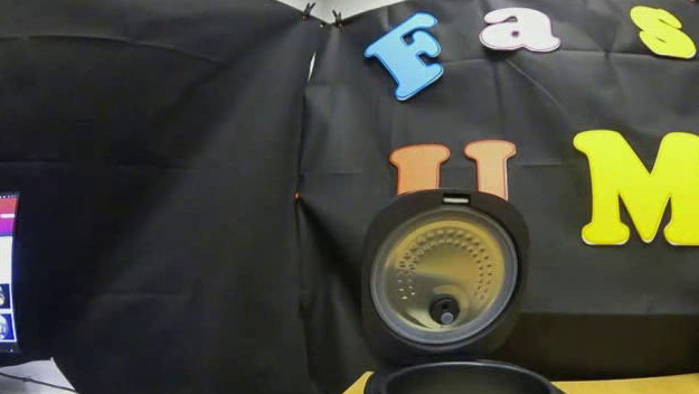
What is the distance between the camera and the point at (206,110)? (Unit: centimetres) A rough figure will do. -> 88
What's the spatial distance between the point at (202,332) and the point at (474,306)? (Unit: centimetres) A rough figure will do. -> 66
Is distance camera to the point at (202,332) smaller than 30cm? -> Nope.
